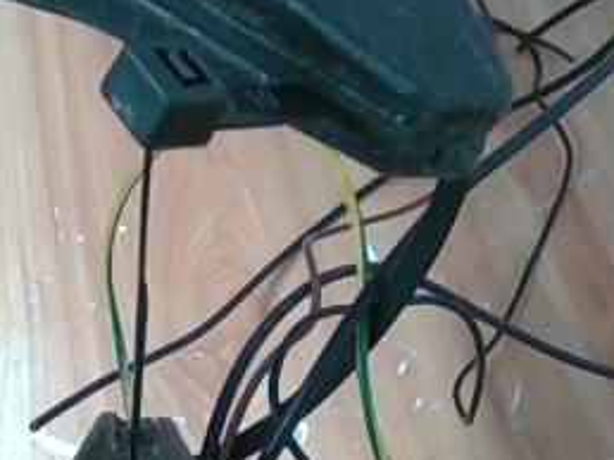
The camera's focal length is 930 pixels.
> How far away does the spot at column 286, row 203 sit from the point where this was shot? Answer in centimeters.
29.3
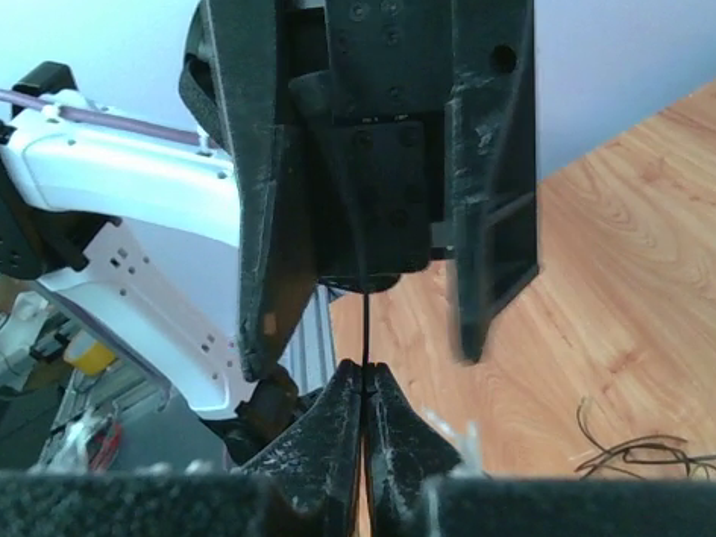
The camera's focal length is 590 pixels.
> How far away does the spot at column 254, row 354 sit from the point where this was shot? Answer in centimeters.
12.5
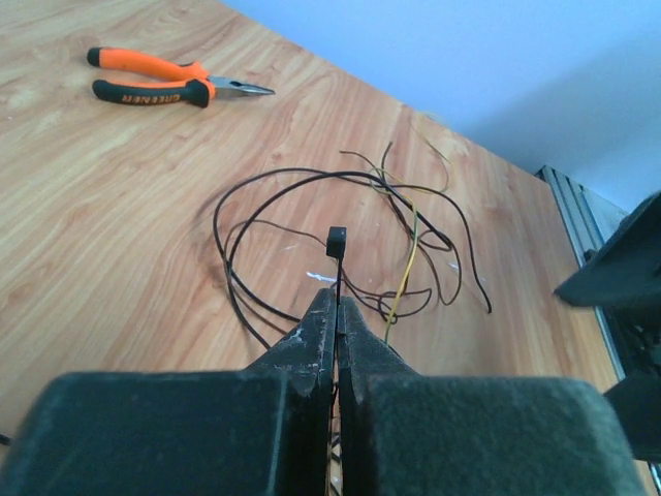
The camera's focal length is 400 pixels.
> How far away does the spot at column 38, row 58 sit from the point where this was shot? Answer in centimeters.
31.7
